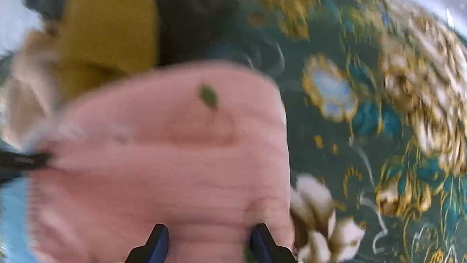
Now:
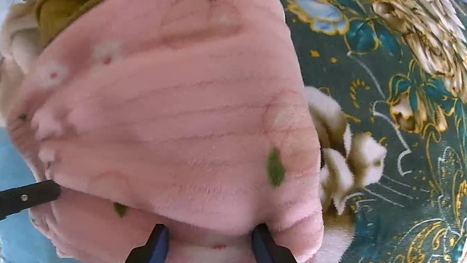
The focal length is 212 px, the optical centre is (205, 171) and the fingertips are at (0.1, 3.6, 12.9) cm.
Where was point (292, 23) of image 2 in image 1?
[303, 108]
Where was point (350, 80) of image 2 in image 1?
[345, 169]
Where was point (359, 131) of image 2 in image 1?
[343, 218]
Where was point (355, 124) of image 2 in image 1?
[340, 211]
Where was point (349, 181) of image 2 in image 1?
[326, 257]
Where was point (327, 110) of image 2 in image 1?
[318, 198]
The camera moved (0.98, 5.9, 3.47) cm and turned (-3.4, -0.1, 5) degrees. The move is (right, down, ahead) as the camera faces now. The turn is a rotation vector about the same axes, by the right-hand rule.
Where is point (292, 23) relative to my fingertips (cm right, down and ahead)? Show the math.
Same point in image 1: (303, 108)
Lens distortion: too large to triangulate
Depth by eye ≈ 16.4 cm
Right of the camera ≈ 8.9 cm
Down from the camera ≈ -15.2 cm
Offset = (right, down, depth) − fingertips = (8.9, -15.2, 16.4) − (0.1, 3.6, 12.9) = (8.8, -18.8, 3.5) cm
If I closed now, would that point be between the fingertips? no
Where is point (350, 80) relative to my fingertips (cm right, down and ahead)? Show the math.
Same point in image 1: (345, 169)
Lens distortion: too large to triangulate
Depth by eye ≈ 15.0 cm
Right of the camera ≈ 13.5 cm
Down from the camera ≈ -8.5 cm
Offset = (right, down, depth) − fingertips = (13.5, -8.5, 15.0) − (0.1, 3.6, 12.9) = (13.4, -12.1, 2.1) cm
If I closed now, would that point be between the fingertips? no
